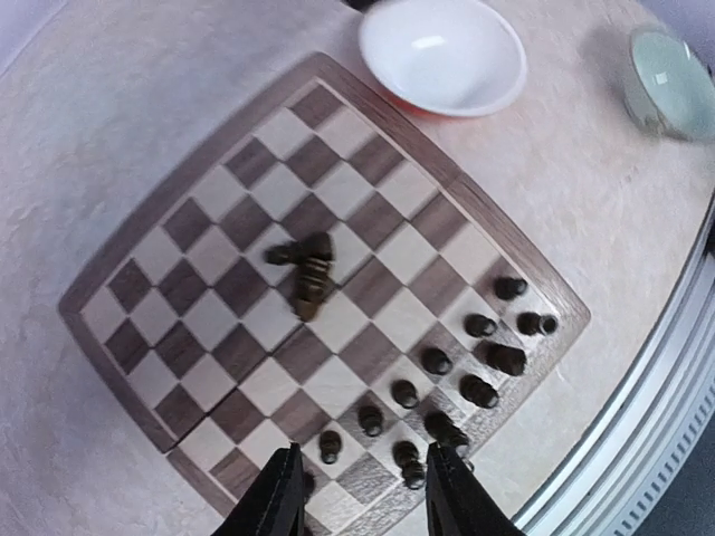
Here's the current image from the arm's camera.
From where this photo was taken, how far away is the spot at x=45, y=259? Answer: 10.7 inches
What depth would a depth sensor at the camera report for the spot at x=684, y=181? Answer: 11.4 inches
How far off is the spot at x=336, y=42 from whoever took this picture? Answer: 11.7 inches
